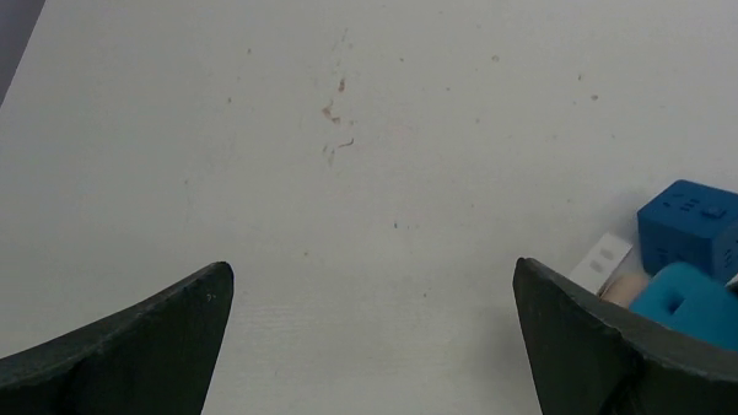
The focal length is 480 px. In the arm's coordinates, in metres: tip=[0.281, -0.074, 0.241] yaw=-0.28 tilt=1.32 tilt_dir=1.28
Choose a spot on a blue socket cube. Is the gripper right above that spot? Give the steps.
Blue socket cube: at (694, 224)
Where the gripper would land: (368, 364)
Offset right in the image: about 0.233 m
Offset up in the image: about 0.089 m
Image right, in the arm's axes = (cos(yaw), sin(yaw)) = (cos(-0.28), sin(-0.28)) = (0.961, -0.276)
Image up, in the arm's axes = (-sin(yaw), cos(yaw)) = (0.276, 0.961)
Move = offset right * image right + offset up * image up = 0.233 * (0.961, -0.276) + 0.089 * (0.276, 0.961) = (0.248, 0.021) m
Goal = tip + move = (0.281, -0.074) + (0.248, 0.021) = (0.529, -0.053) m
Distance to move = sqrt(0.248^2 + 0.021^2) = 0.249 m
Lined up (within 0.02 m)? 0.249 >= 0.02, so no
